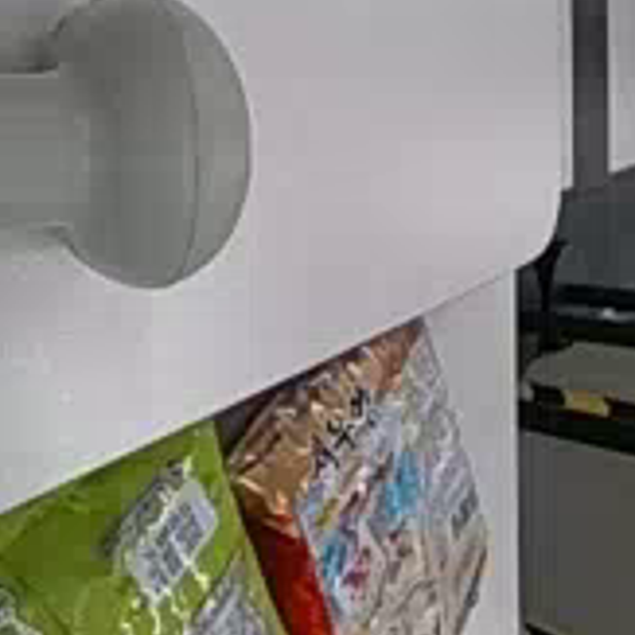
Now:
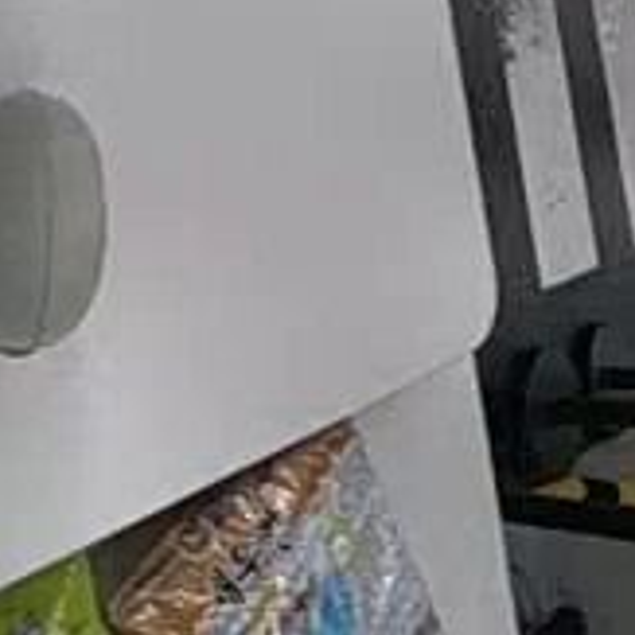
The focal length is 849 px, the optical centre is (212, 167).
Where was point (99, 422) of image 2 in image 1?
[246, 297]
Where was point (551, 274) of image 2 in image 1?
hidden
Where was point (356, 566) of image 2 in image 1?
[422, 446]
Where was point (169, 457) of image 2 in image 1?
[297, 335]
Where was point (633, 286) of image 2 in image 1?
[600, 210]
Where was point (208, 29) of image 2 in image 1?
out of view
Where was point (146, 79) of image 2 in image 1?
out of view
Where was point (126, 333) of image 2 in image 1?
[274, 215]
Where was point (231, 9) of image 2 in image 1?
out of view
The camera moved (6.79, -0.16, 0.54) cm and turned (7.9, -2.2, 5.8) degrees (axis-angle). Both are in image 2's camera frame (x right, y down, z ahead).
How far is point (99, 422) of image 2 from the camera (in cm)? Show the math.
In image 1: (246, 297)
Lens distortion: small
Corrected for the turn = (246, 297) rotated by (-7.9, 2.2, -5.8) degrees = (300, 415)
Shift in x = 300 - 99 = 201 px
Pixels from centre = 300 - 212 = 88 px
Depth = (focal length * move right - pixels from centre * move ahead) / shift = (849 * 6.79 - 88 * 0.54) / 201 = (5764.71 - 47.52) / 201 = 5717.19 / 201 = 28.4 cm
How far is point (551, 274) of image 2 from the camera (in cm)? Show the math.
In image 1: hidden, so can't triangulate
Depth by eye ~ 228.7 cm
